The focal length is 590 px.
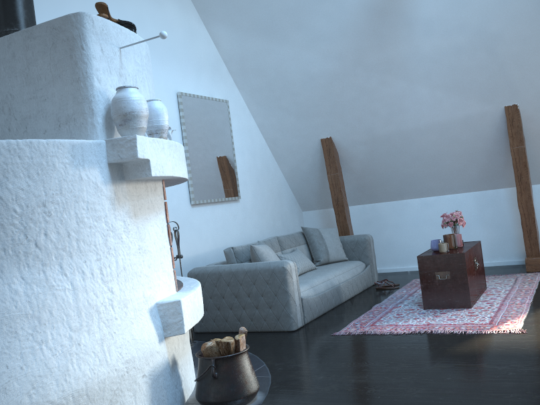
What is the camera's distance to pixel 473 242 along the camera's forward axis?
5.88 m

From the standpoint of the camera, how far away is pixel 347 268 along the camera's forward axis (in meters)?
6.59

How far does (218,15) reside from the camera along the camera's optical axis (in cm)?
668

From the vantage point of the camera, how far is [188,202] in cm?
619

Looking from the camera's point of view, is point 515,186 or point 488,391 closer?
point 488,391

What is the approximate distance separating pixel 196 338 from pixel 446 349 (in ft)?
7.69

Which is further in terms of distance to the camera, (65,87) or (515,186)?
(515,186)

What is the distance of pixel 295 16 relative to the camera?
6424 millimetres

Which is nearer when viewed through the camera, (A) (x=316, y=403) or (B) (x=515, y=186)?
(A) (x=316, y=403)

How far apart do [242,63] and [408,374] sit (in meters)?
4.54

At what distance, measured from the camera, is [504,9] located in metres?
5.74

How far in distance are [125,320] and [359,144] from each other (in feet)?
16.0

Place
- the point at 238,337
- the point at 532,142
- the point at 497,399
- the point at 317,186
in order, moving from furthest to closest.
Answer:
the point at 317,186 → the point at 532,142 → the point at 238,337 → the point at 497,399

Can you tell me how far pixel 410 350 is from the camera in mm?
4114

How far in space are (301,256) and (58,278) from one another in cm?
379

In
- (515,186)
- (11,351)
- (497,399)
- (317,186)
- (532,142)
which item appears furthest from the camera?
(317,186)

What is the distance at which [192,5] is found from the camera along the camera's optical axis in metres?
6.67

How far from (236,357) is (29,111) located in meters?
1.85

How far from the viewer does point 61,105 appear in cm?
330

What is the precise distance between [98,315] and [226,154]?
13.4 ft

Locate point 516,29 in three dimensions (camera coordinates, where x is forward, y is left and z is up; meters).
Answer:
(5.84, -2.45, 1.72)

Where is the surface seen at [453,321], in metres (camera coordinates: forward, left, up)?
(4.76, -1.48, -0.96)

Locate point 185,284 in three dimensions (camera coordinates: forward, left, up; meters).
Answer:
(4.12, 0.59, -0.57)
